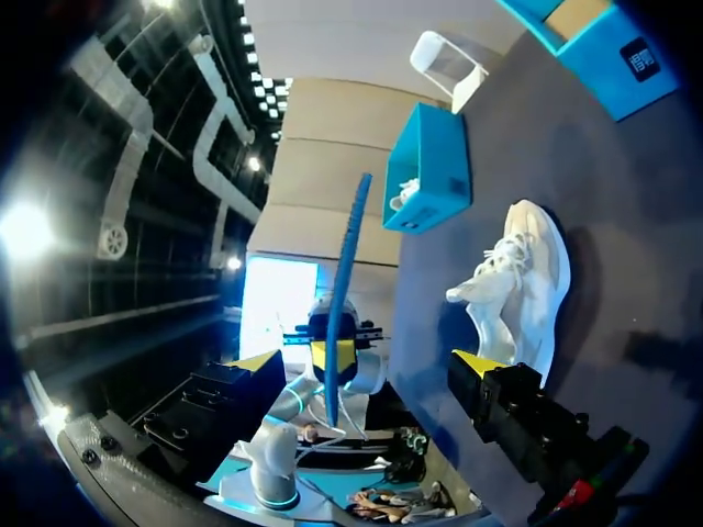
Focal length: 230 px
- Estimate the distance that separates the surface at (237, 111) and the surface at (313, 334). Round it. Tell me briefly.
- About 6.3 meters.
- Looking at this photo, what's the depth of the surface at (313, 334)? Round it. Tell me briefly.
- Around 0.3 meters.
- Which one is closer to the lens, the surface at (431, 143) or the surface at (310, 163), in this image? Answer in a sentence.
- The surface at (431, 143) is the nearer one.
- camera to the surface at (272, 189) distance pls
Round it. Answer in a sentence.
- It's roughly 2.3 meters from the lens.
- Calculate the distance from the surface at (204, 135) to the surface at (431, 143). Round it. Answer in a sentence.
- It comes to 5.3 meters.
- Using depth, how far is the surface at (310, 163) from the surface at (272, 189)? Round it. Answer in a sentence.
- It's about 0.5 meters.
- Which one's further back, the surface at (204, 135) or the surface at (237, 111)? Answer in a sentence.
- The surface at (237, 111) is further.
